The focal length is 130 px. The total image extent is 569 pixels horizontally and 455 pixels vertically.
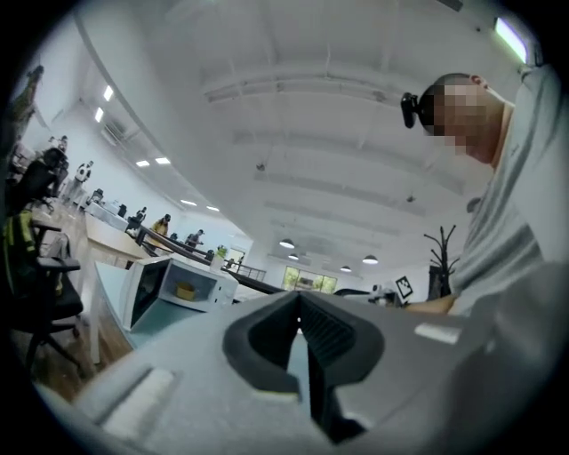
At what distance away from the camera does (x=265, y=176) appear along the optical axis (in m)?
4.047

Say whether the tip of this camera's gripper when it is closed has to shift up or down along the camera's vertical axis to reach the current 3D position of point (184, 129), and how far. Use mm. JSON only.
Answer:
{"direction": "up", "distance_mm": 1718}

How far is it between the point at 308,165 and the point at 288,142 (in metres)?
0.843

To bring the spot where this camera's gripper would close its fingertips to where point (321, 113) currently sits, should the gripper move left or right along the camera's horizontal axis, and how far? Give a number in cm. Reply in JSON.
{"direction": "right", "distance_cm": 53.4}

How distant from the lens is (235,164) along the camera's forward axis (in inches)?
130.95

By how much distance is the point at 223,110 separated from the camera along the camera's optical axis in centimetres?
209.8

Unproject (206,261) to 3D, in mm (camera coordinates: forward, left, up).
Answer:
(1205, 853, -378)

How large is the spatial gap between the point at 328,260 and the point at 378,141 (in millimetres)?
6067

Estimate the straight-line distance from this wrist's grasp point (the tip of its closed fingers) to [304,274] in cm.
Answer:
728.2

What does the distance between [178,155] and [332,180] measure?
357.9 cm

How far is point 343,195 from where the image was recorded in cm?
364.1

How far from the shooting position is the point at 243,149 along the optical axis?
9.993ft

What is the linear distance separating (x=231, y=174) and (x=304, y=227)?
13.074 ft

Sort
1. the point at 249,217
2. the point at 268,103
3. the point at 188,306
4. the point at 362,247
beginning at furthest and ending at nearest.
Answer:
the point at 362,247 > the point at 249,217 > the point at 268,103 > the point at 188,306

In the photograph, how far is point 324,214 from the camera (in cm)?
501.8

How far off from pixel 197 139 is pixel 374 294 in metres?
3.205

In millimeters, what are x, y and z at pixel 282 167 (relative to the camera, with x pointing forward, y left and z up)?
(3540, 230, 1597)

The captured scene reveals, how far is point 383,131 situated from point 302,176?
2296 millimetres

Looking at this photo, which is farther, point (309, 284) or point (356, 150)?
point (309, 284)

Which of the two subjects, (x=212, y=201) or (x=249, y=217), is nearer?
(x=212, y=201)

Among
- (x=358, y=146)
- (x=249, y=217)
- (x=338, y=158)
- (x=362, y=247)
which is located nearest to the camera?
(x=358, y=146)

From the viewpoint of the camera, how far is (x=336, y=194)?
3.662 m

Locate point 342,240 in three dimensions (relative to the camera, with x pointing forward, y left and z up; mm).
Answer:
(6076, -2475, -745)

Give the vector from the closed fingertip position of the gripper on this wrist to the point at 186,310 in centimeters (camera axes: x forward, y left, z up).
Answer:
(45.3, 59.6, -43.3)

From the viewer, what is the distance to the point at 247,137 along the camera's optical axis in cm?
276.9

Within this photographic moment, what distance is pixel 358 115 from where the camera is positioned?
5.672 feet

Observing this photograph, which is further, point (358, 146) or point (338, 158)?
point (338, 158)
